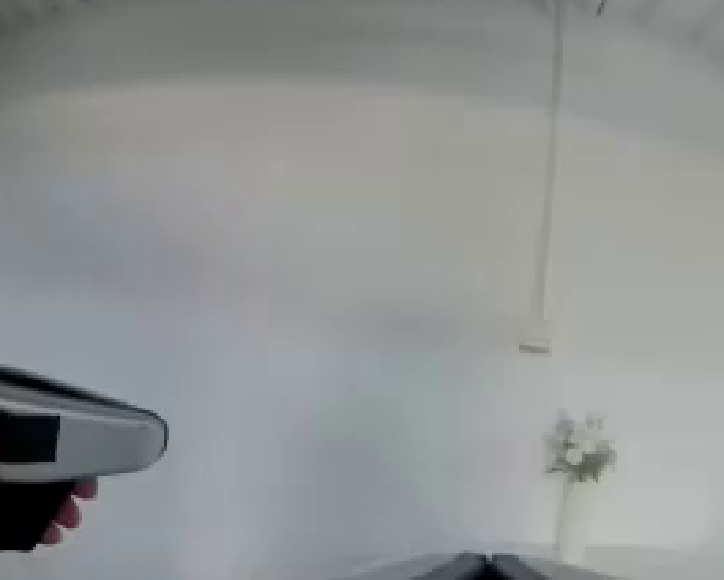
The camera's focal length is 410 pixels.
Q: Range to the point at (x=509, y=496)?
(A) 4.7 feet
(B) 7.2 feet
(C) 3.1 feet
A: C
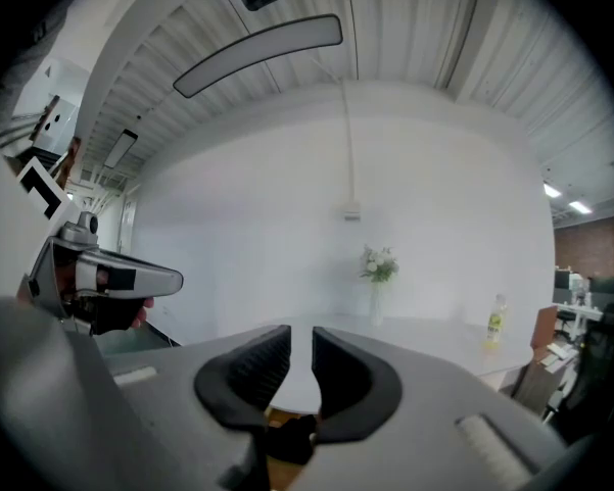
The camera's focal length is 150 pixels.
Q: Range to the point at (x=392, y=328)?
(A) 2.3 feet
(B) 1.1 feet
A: A
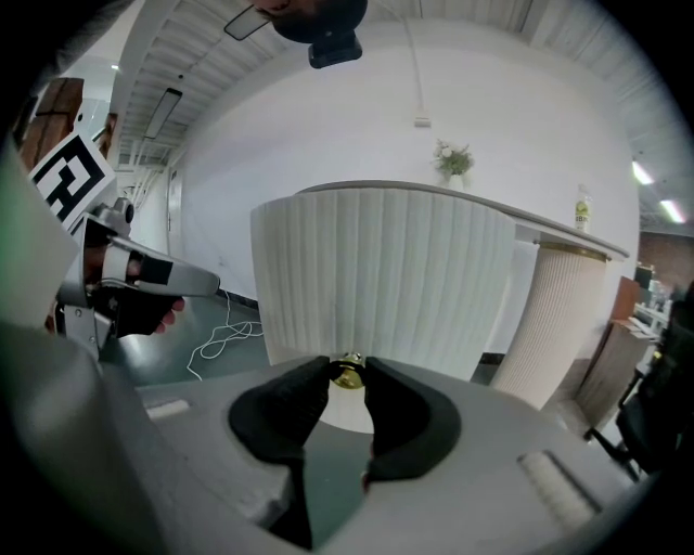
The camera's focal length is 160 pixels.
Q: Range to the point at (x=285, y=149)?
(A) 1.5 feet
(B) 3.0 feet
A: B
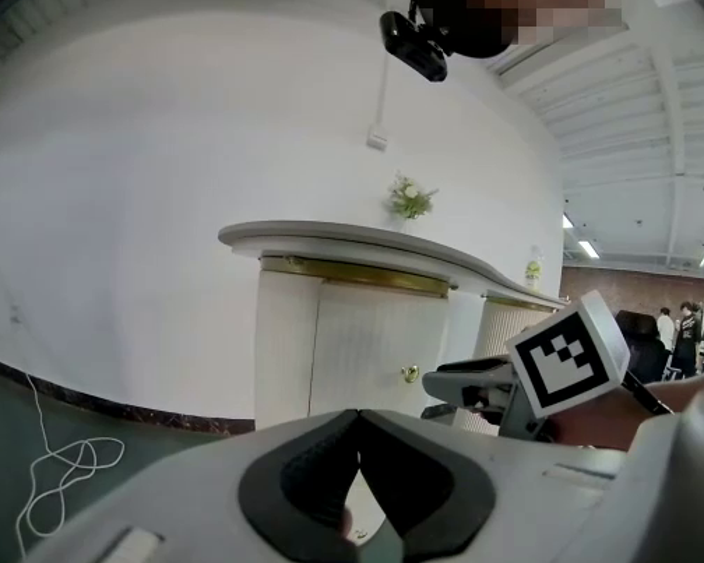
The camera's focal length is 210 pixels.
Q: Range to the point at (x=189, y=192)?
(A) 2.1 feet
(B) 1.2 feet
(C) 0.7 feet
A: A
